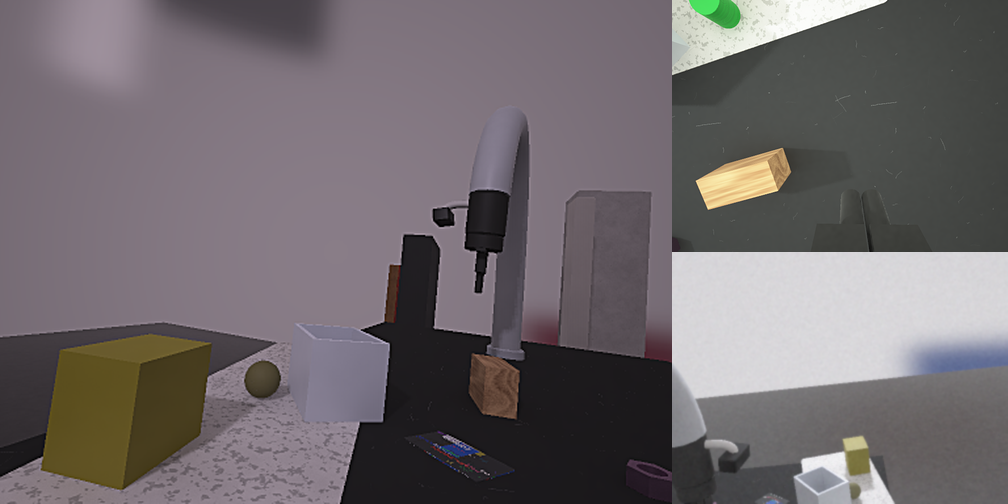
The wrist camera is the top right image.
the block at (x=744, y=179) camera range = 23 cm
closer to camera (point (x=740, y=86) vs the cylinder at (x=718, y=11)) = the cylinder at (x=718, y=11)
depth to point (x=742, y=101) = 28 cm
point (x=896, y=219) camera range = 30 cm
